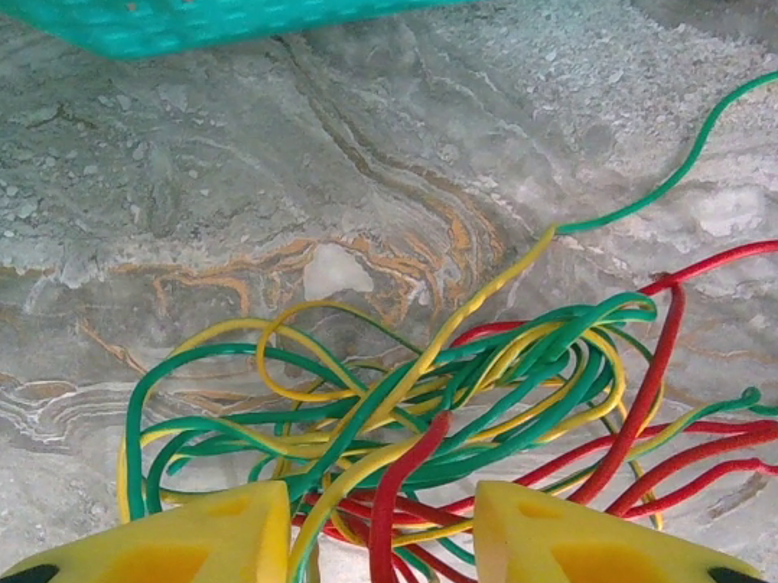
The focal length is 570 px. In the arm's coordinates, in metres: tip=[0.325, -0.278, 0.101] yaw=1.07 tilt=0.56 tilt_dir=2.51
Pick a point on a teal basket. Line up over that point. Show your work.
Teal basket: pixel (114, 3)
Going straight down, the gripper lands at: (359, 443)
Offset right in the picture: about -0.059 m
Offset up in the picture: about 0.106 m
Picture right, in the arm's axes = (cos(yaw), sin(yaw)) = (cos(1.07), sin(1.07)) = (0.480, 0.877)
Picture up, in the arm's axes = (-sin(yaw), cos(yaw)) = (-0.877, 0.480)
Move = offset right * picture right + offset up * picture up = -0.059 * (0.480, 0.877) + 0.106 * (-0.877, 0.480) = (-0.121, -0.001) m
Target = tip + move = (0.325, -0.278) + (-0.121, -0.001) = (0.204, -0.279) m
Distance to move = sqrt((-0.121)^2 + (-0.001)^2) = 0.121 m
Lined up before the move (within 0.02 m)? 0.121 >= 0.02, so no
